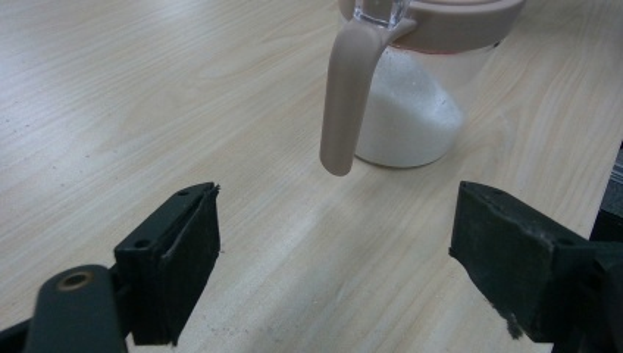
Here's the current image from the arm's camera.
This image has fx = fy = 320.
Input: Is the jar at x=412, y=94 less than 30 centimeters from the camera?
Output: yes
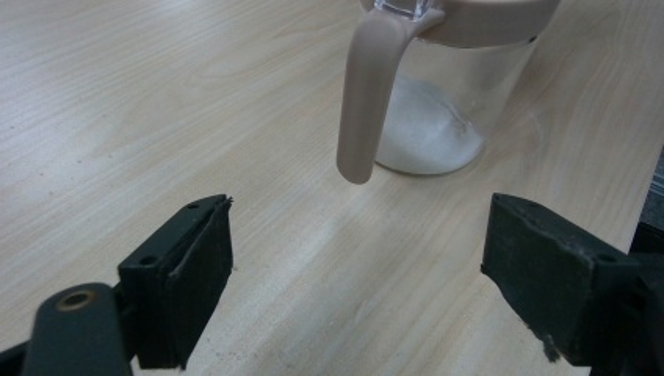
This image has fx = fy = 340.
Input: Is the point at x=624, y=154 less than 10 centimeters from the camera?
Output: no
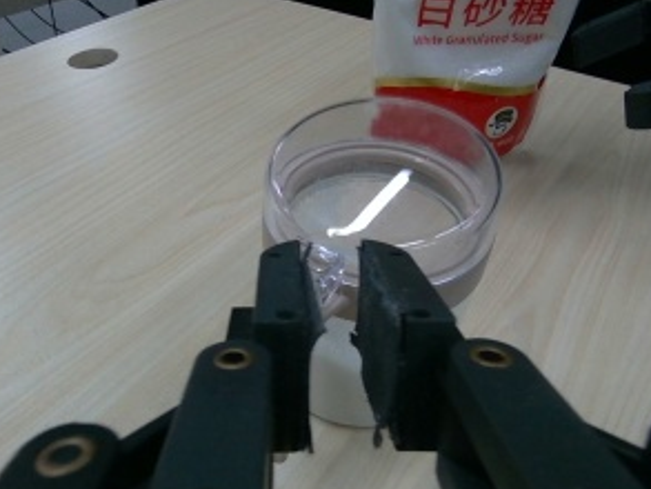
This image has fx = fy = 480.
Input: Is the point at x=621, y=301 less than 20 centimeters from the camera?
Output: no
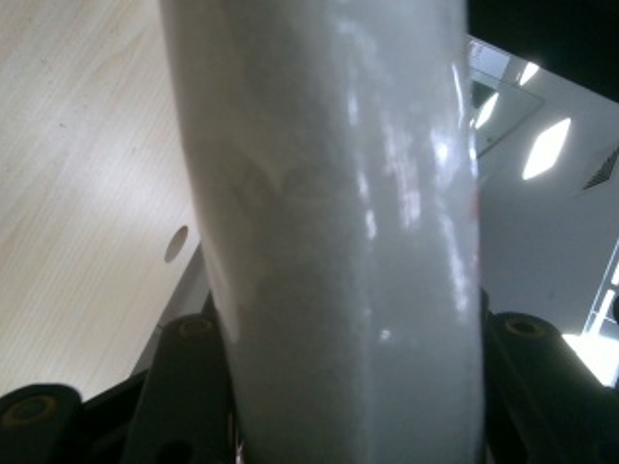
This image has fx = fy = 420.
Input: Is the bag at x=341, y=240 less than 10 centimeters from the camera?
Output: yes
